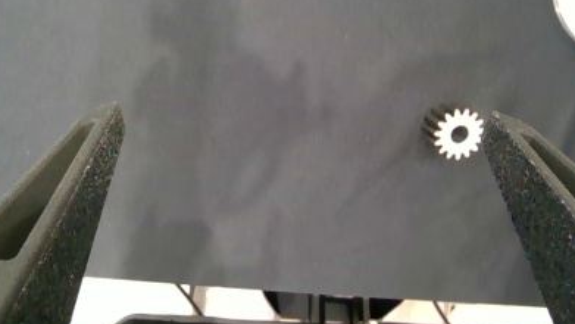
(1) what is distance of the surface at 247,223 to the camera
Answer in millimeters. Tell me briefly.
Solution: The surface at 247,223 is at a depth of 409 millimeters.
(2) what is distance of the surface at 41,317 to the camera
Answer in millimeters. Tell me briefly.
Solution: The surface at 41,317 is at a depth of 78 millimeters.
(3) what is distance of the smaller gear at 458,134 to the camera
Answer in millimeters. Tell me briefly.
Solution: The smaller gear at 458,134 is at a depth of 392 millimeters.
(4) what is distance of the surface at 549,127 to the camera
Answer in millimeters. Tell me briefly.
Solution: The surface at 549,127 is at a depth of 420 millimeters.
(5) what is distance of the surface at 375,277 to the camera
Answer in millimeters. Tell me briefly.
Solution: The surface at 375,277 is at a depth of 444 millimeters.
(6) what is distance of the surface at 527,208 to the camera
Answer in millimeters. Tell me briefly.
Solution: The surface at 527,208 is at a depth of 110 millimeters.
